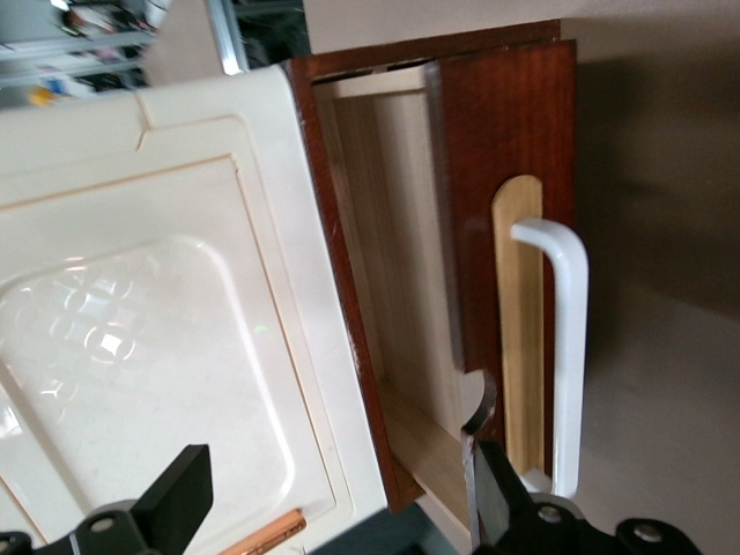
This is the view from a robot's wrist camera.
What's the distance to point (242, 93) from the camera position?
9.1 in
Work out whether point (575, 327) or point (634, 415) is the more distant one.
point (634, 415)
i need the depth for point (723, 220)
10.7 in
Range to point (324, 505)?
13.4 in
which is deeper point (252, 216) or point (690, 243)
point (690, 243)
